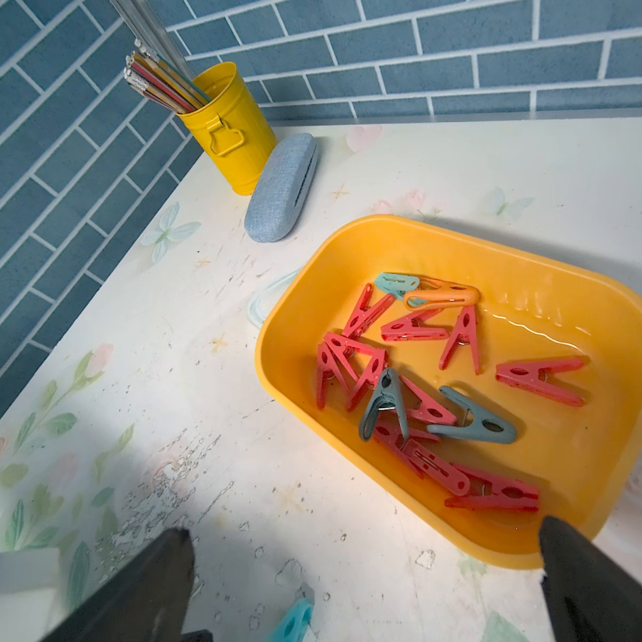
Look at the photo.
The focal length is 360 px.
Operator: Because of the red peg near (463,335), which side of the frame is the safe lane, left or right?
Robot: Left
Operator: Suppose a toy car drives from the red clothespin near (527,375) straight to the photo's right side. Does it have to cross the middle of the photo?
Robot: No
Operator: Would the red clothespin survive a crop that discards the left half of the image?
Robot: Yes
